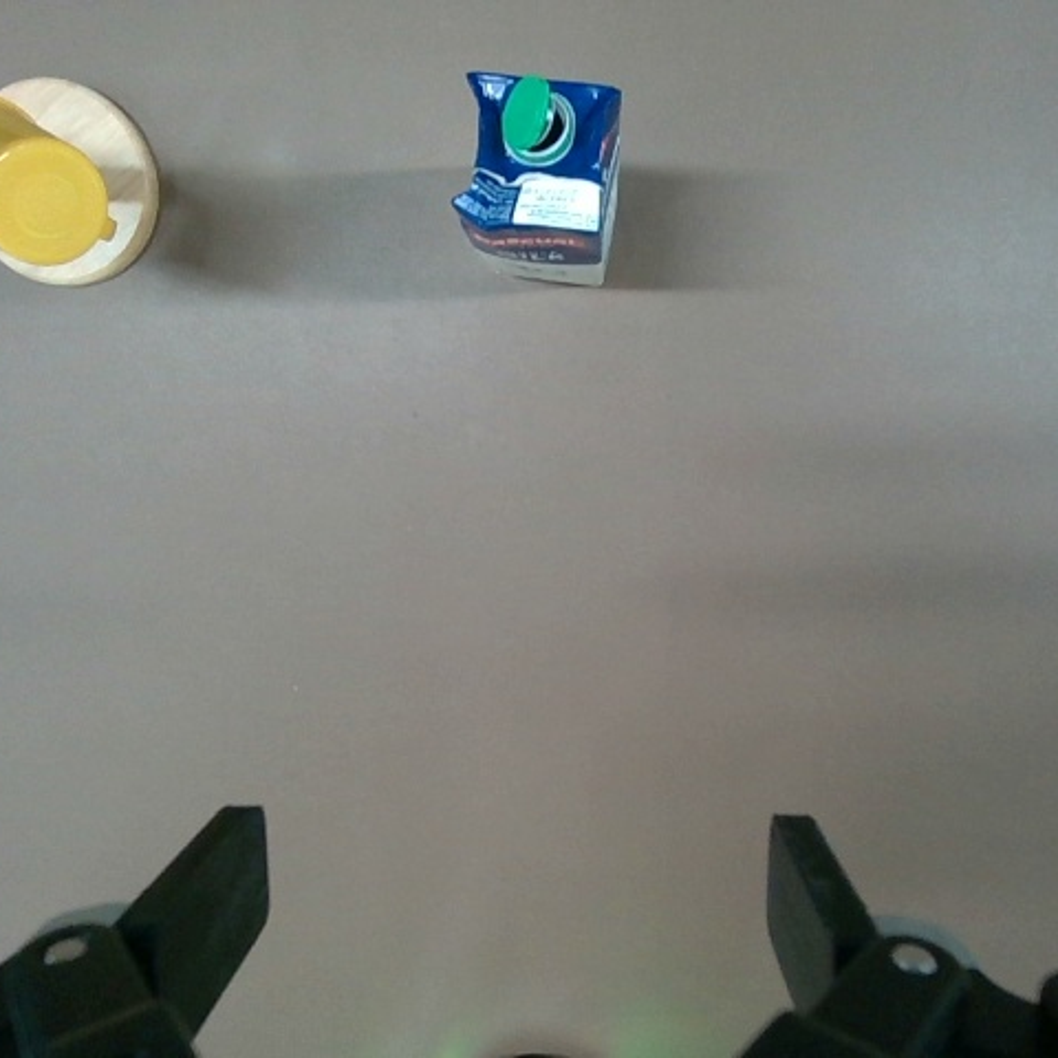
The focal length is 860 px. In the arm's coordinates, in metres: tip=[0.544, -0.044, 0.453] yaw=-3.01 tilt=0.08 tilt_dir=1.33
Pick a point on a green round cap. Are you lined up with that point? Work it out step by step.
Green round cap: pixel (530, 100)
Spot straight below the gripper: (579, 520)
Offset right in the image ≈ -0.013 m
Offset up in the image ≈ 0.217 m
Image right, in the arm's axes = (cos(yaw), sin(yaw)) = (cos(-3.01), sin(-3.01)) = (-0.991, -0.131)
Image up, in the arm's axes = (-sin(yaw), cos(yaw)) = (0.131, -0.991)
Move = offset right × image right + offset up × image up = -0.013 × (-0.991, -0.131) + 0.217 × (0.131, -0.991) = (0.041, -0.213) m
Goal = tip + move = (0.544, -0.044) + (0.041, -0.213) = (0.585, -0.257) m
Length of the move = √(0.041² + (-0.213)²) = 0.217 m
Lined up (within 0.02 m)? 0.217 ≥ 0.02, so no
